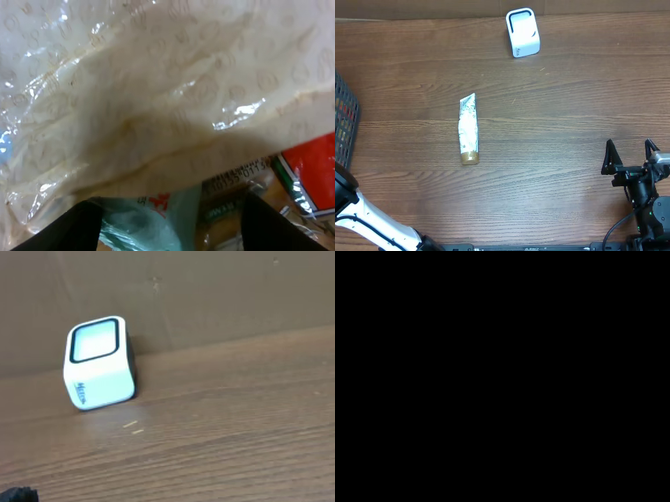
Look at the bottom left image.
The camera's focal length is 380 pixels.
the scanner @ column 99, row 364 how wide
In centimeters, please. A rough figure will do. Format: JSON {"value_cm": 9}
